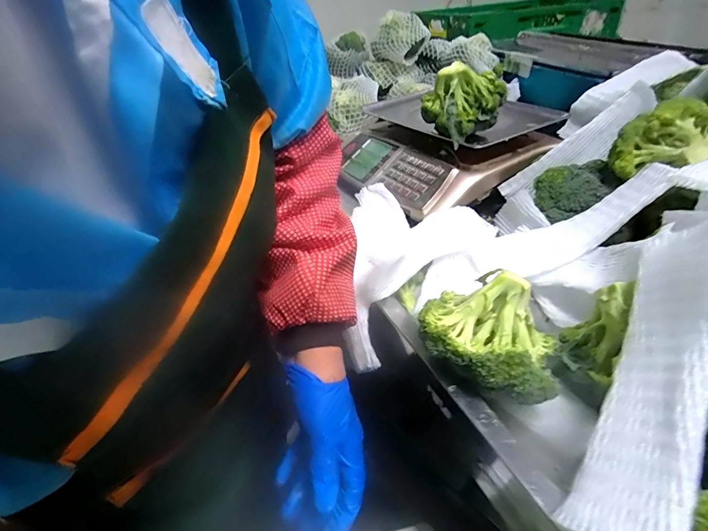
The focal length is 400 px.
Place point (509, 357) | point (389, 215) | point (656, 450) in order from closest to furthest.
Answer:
point (656, 450) < point (509, 357) < point (389, 215)

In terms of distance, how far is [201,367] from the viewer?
0.497 meters

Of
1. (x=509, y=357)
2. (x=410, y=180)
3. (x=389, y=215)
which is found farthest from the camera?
(x=410, y=180)

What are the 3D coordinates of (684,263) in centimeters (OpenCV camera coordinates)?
(23.8, -0.1, 28.5)

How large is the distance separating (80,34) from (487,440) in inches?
13.66

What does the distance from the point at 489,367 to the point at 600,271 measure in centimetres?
19.3

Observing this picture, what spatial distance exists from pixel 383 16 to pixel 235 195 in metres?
0.969

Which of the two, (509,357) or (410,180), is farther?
(410,180)

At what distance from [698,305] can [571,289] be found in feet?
0.584

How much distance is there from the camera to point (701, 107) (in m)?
0.431

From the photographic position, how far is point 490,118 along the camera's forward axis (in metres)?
0.605

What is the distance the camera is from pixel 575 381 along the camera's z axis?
35.0 cm

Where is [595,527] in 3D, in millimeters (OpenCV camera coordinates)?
(139, 152, 229)

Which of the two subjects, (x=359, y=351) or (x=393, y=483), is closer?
(x=359, y=351)

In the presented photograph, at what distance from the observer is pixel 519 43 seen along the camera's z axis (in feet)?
3.531

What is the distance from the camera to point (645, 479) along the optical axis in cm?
22.8

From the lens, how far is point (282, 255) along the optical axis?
1.143ft

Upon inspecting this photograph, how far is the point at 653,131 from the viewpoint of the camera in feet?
1.460

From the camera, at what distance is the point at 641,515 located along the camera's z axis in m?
0.216

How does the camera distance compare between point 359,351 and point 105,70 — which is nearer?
point 105,70

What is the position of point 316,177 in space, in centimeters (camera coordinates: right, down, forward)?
(-3.5, -8.2, 36.8)

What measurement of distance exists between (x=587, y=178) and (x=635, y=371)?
31.6 centimetres

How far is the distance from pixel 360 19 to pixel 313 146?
87.7cm
